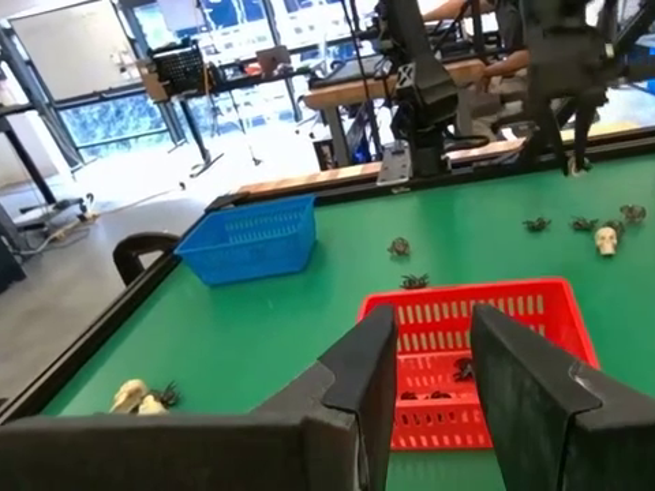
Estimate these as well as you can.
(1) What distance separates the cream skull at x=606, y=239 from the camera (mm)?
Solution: 437 millimetres
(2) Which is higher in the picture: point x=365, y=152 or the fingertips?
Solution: point x=365, y=152
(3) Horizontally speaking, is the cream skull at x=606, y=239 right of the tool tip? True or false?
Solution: true
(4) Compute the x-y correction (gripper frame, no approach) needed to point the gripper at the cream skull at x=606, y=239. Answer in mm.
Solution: 202 millimetres right, then 85 millimetres down
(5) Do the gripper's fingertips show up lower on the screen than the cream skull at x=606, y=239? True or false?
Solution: true
